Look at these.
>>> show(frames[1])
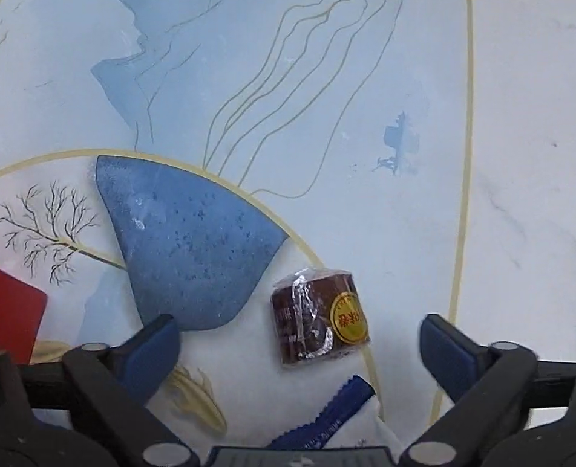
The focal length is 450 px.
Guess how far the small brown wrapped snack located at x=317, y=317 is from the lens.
16.2 centimetres
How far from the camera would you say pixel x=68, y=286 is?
17.3 centimetres
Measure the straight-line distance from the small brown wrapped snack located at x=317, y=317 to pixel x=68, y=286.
10.3 centimetres
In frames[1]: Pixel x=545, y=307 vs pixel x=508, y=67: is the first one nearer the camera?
yep
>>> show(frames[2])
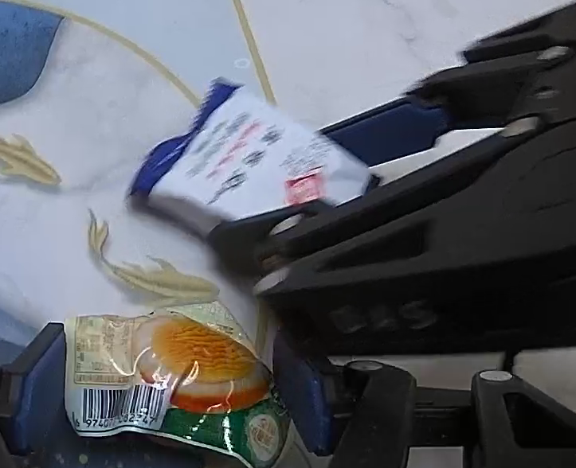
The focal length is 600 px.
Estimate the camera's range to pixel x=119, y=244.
19.3 centimetres
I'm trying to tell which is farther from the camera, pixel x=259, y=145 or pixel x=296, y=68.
pixel x=296, y=68
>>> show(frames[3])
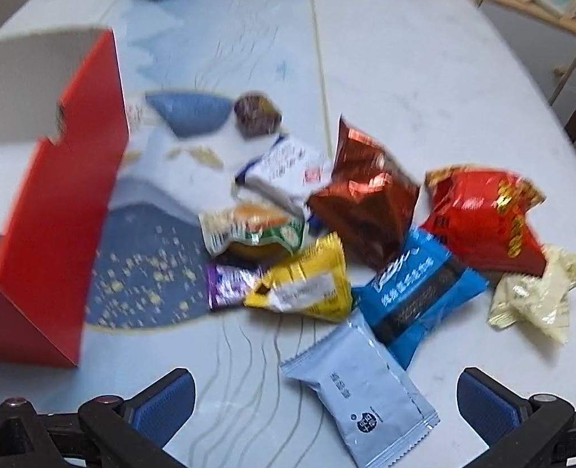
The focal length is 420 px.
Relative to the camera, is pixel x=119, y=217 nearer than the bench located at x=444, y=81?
yep
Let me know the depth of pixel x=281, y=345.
25.1 centimetres
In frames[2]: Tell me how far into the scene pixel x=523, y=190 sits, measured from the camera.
9.8 centimetres
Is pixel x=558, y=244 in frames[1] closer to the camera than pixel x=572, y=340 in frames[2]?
nope
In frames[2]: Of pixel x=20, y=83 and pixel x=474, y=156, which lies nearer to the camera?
pixel x=474, y=156
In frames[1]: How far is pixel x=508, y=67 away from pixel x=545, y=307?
15.1 centimetres
